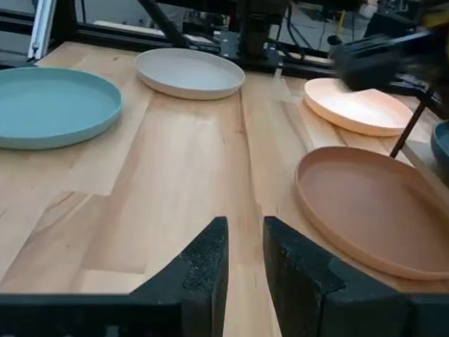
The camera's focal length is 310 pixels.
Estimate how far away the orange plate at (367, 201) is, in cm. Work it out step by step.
Real span ~ 18.7 cm
Opposite edges: (316, 149), (444, 278)
Span in pixels = sqrt((444 - 316)**2 + (278 - 149)**2) = 182 px
Distance from the camera = focal length * real span / span in pixels = 310 * 18.7 / 182 = 31.9 cm
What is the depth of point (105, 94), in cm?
41.6
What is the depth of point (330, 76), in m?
0.632
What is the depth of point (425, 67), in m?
0.202
